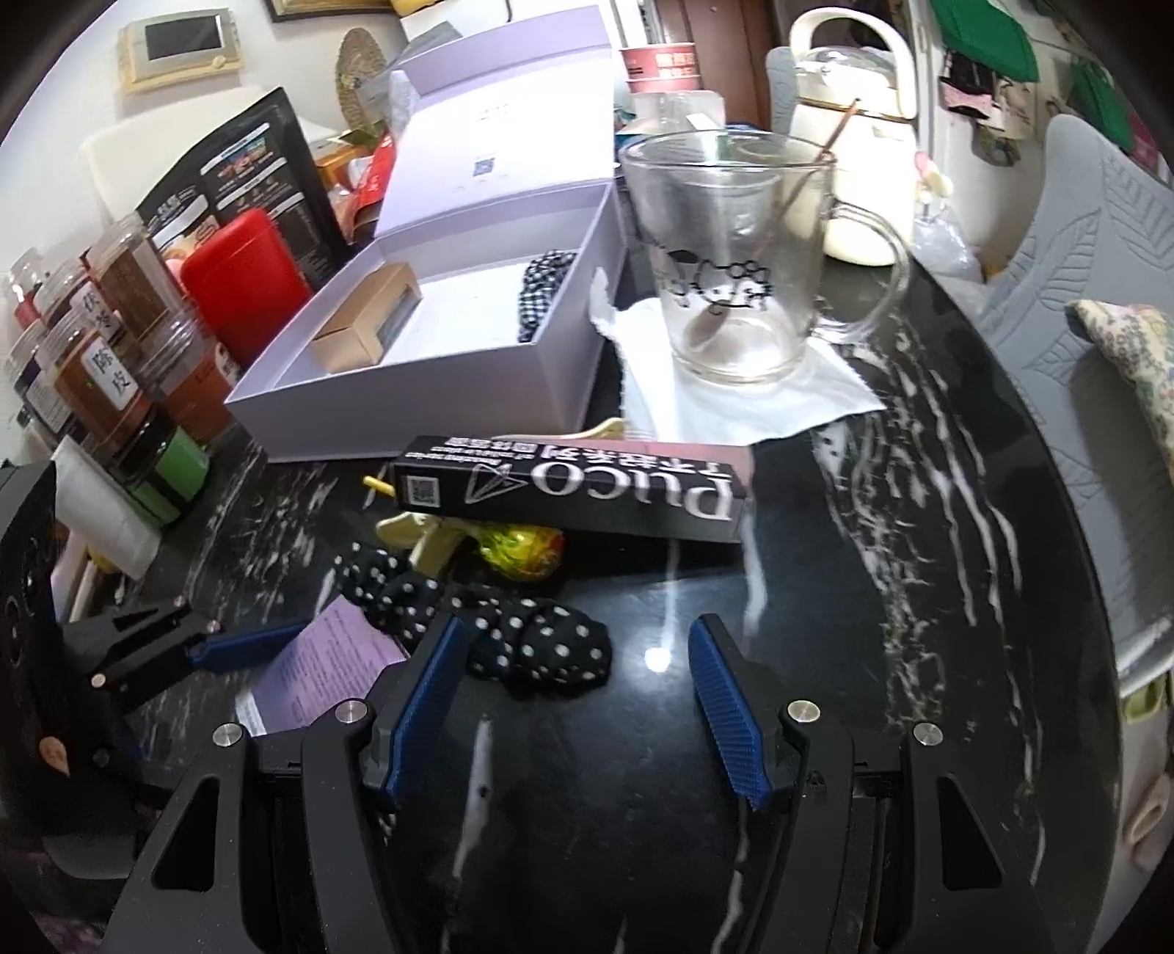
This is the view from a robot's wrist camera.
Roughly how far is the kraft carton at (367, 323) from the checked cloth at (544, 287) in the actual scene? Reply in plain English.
That's roughly 5.0 in.

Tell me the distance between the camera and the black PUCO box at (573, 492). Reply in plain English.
Close to 5.5 in.

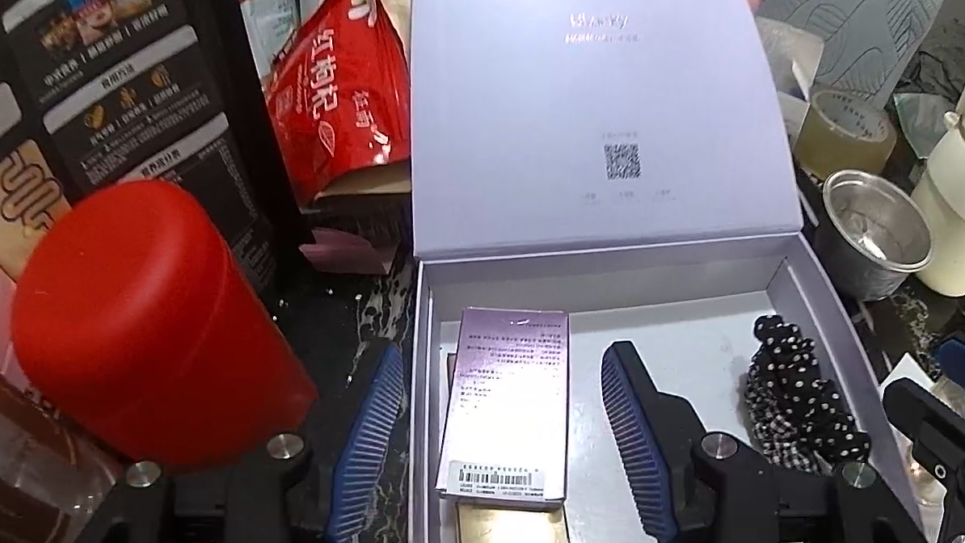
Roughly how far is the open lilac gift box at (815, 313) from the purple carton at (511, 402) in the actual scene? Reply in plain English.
That's roughly 7.1 in.

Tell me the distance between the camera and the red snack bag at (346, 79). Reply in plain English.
Close to 10.8 in.

